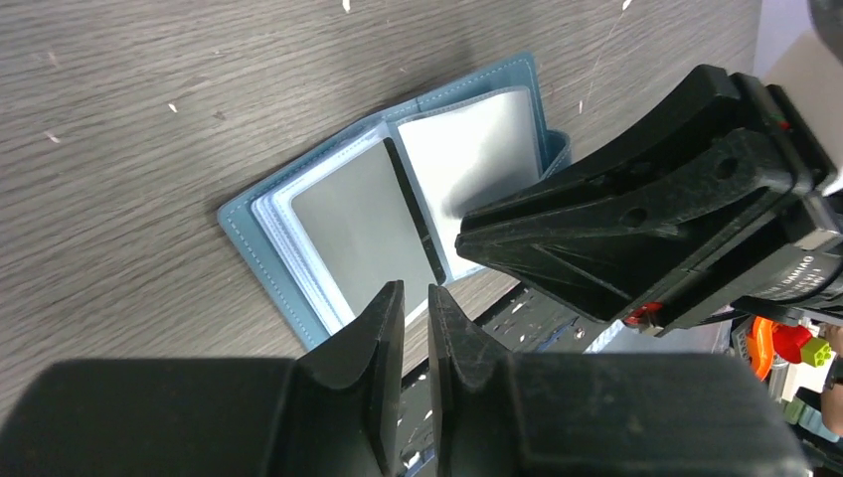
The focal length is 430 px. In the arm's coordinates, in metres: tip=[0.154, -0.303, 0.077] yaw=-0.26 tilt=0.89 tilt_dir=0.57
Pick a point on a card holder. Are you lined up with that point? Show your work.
Card holder: pixel (302, 275)
Going straight down, the gripper lands at: (339, 259)
Gap right in the image ~ -0.016 m
Gap up in the image ~ -0.005 m
Image right, in the arm's axes = (cos(yaw), sin(yaw)) = (cos(-0.26), sin(-0.26)) = (0.966, -0.257)
Image up, in the arm's axes = (-sin(yaw), cos(yaw)) = (0.257, 0.966)
Move = gap right * image right + gap up * image up = -0.016 * (0.966, -0.257) + (-0.005) * (0.257, 0.966) = (-0.017, -0.001) m
Target = tip + move = (0.154, -0.303) + (-0.017, -0.001) = (0.137, -0.304) m
Distance to move = sqrt((-0.017)**2 + (-0.001)**2) = 0.017 m
Lined up (within 0.02 m)? 0.017 < 0.02, so yes
